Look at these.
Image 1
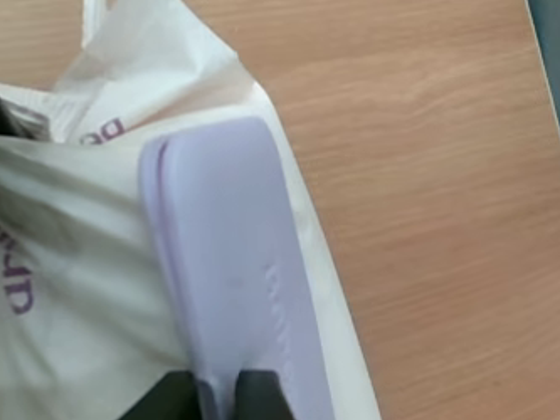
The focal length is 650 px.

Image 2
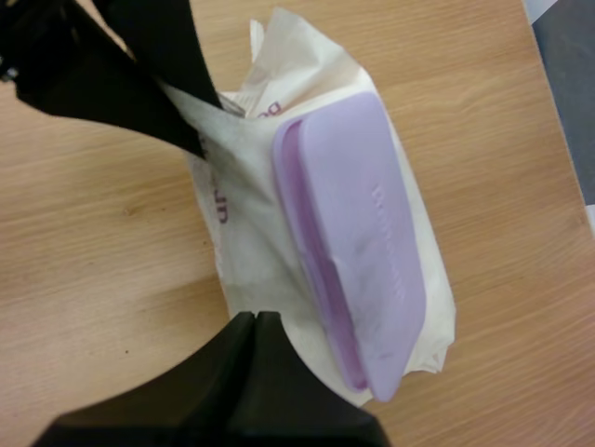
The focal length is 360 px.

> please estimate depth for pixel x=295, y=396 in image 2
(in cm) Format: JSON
{"estimate_cm": 6.2}
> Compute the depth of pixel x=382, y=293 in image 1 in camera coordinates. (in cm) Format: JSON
{"estimate_cm": 29.0}
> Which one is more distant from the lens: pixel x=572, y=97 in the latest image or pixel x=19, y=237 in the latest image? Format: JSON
{"estimate": "pixel x=572, y=97 in the latest image"}
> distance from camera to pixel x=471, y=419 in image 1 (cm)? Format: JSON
{"estimate_cm": 29.9}
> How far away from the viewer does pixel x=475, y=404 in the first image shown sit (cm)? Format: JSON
{"estimate_cm": 30.0}
